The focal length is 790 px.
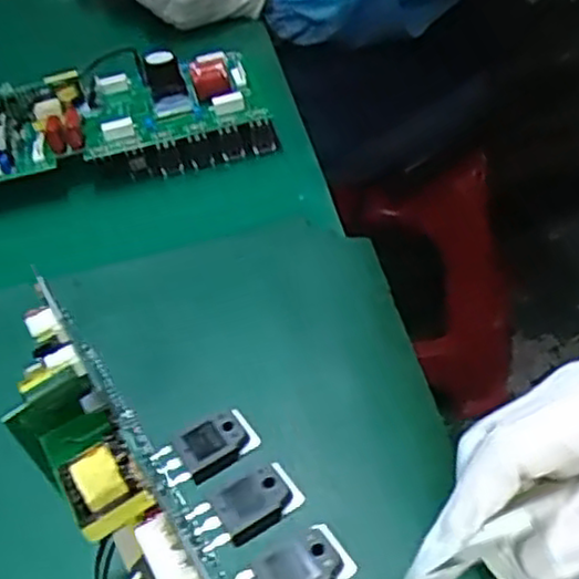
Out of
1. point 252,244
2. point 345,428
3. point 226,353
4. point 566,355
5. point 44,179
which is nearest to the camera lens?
point 345,428

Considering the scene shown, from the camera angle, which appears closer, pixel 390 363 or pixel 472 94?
pixel 390 363

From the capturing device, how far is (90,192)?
22.00 inches

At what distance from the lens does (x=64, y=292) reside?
462mm

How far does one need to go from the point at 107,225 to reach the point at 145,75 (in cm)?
12.4

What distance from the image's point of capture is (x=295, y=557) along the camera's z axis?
0.566 ft

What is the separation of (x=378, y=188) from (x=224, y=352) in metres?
0.62

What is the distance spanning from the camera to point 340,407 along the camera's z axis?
372 mm

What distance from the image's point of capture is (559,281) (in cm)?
164.6

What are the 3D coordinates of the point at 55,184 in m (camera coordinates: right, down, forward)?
(-0.161, -0.072, 0.550)

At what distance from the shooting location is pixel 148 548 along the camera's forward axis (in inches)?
7.67

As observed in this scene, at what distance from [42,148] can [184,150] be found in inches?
3.79

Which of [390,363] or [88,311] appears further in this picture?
[88,311]

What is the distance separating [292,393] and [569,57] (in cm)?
129.4

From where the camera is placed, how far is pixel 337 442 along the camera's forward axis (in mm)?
353

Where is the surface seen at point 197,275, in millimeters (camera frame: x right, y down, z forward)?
(-54, -8, 469)

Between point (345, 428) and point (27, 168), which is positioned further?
point (27, 168)

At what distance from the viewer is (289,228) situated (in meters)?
0.49

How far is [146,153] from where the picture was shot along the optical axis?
558mm

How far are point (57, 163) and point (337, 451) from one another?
0.31 meters

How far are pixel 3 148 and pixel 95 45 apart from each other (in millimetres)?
314

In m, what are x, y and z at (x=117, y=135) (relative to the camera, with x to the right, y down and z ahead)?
(-0.119, -0.106, 0.552)

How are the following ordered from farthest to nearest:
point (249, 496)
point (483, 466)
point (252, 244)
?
point (252, 244)
point (483, 466)
point (249, 496)
